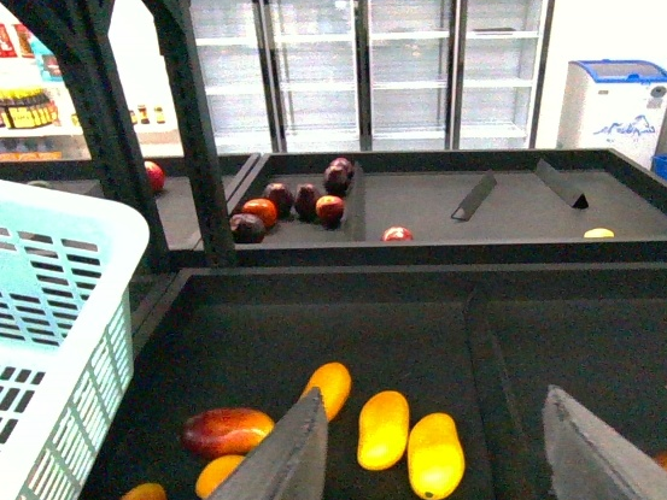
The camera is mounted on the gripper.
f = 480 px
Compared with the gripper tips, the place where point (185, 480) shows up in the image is lower.
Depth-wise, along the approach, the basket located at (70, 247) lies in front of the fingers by 24.9 centimetres.
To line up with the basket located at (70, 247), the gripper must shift left.
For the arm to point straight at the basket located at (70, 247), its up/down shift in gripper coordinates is 8.0 centimetres down.
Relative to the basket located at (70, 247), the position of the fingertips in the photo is lower.
